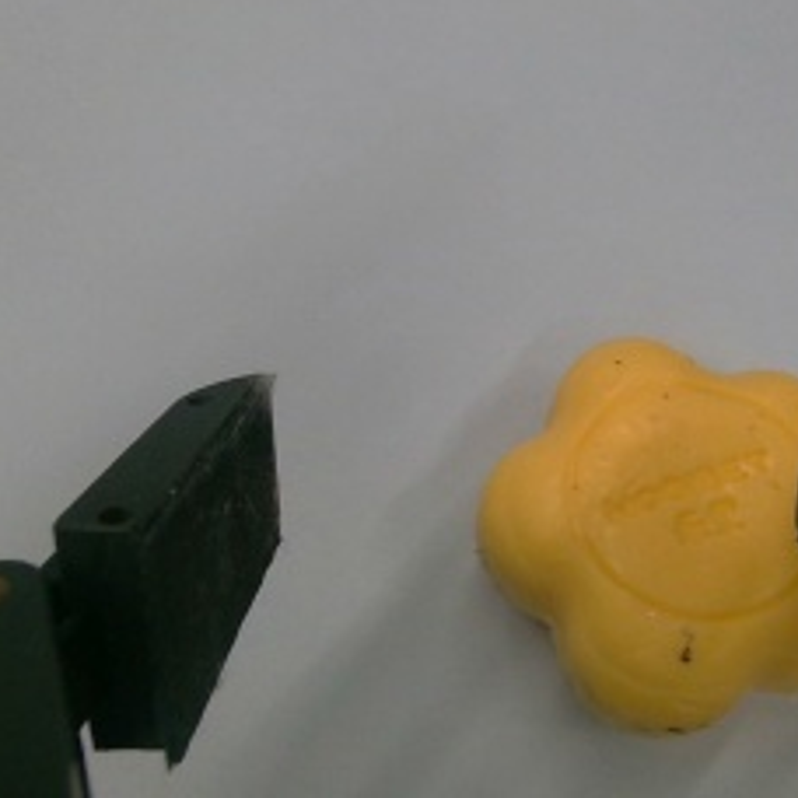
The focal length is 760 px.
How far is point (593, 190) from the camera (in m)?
0.19
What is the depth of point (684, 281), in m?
0.18
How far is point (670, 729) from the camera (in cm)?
11.2
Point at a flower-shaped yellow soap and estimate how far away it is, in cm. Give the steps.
Position in the image: (642, 547)
Endpoints: (615, 346), (708, 723)
Size in the image = sqrt((708 - 615)^2 + (723 - 346)^2) = 388 px
True size: about 6.1 cm
Distance = focal length * true size / size in the image = 760 * 6.1 / 388 = 11.9 cm
